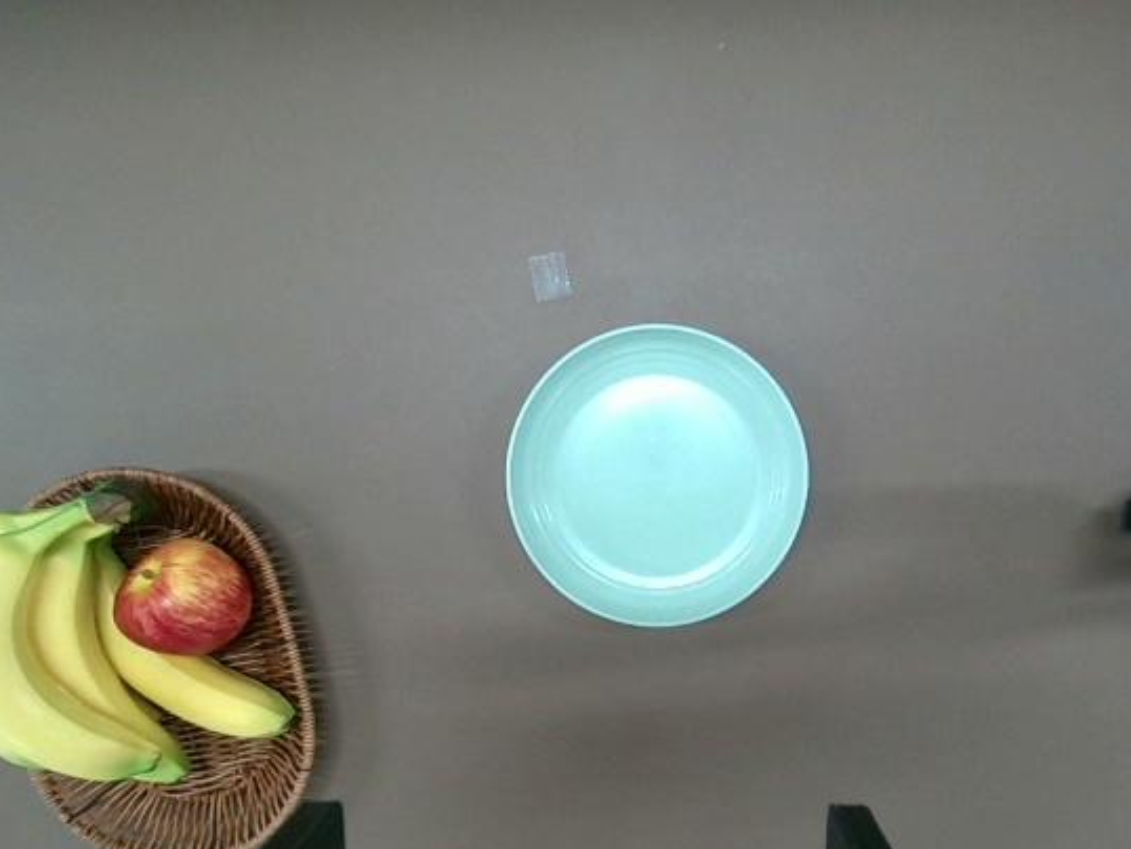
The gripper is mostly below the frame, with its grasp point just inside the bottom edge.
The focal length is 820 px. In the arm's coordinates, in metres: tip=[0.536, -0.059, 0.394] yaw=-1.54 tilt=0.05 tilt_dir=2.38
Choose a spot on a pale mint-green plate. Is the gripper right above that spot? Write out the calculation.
Pale mint-green plate: pixel (659, 471)
Going straight down, the gripper lands at: (645, 533)
Gap right in the image: about 0.010 m
Gap up in the image: about 0.042 m
Image right, in the arm's axes = (cos(yaw), sin(yaw)) = (cos(-1.54), sin(-1.54)) = (0.031, -1.000)
Image up, in the arm's axes = (-sin(yaw), cos(yaw)) = (1.000, 0.031)
Move = gap right * image right + gap up * image up = 0.010 * (0.031, -1.000) + 0.042 * (1.000, 0.031) = (0.042, -0.009) m
Goal = tip + move = (0.536, -0.059) + (0.042, -0.009) = (0.578, -0.068) m
Length of the move = sqrt(0.042^2 + (-0.009)^2) = 0.043 m
Lined up (within 0.02 m)? 0.043 >= 0.02, so no
